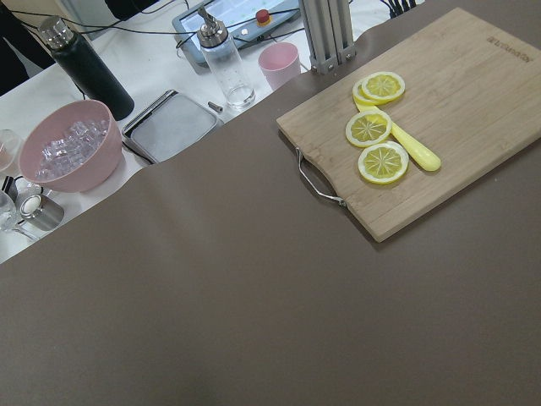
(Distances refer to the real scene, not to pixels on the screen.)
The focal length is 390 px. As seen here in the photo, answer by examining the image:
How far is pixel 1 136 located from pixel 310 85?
704 millimetres

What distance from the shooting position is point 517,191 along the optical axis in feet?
1.437

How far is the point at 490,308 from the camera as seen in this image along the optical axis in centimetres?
38.6

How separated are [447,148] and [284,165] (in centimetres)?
20.7

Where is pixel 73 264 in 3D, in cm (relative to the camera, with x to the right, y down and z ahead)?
(-28.3, 8.4, 56.1)

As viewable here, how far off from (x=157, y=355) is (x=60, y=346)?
14.3 centimetres

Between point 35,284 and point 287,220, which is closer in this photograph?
point 287,220

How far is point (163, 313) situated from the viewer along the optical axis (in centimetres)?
48.2

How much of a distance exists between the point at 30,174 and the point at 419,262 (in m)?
0.679

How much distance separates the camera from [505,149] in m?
0.450

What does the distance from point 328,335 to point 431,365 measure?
10.2 cm

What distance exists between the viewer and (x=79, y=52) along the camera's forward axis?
737 millimetres

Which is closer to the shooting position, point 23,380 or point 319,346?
point 319,346

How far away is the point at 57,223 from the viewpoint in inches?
29.47

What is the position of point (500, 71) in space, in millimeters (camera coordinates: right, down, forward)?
(298, -173, 507)

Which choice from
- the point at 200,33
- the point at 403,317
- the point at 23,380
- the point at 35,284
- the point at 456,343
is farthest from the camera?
the point at 200,33

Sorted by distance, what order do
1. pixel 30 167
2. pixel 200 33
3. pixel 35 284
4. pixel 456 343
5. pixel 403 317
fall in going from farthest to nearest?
pixel 30 167
pixel 200 33
pixel 35 284
pixel 403 317
pixel 456 343

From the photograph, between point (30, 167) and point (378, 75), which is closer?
point (378, 75)

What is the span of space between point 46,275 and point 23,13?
26.72 inches

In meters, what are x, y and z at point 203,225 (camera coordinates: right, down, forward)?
(-0.092, 0.027, 0.533)

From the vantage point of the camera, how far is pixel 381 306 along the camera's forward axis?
41.5 cm

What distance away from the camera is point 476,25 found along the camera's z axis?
55.9 cm

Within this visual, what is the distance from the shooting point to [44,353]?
19.64 inches
